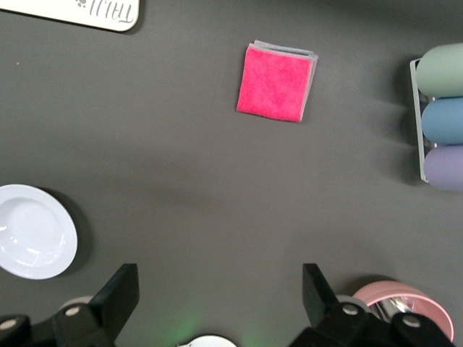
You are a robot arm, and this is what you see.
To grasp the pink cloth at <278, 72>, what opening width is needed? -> It's about 11.8 cm across.
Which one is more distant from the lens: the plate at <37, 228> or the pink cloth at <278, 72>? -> I think the plate.
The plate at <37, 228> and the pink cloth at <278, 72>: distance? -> Somewhere around 60.5 cm.
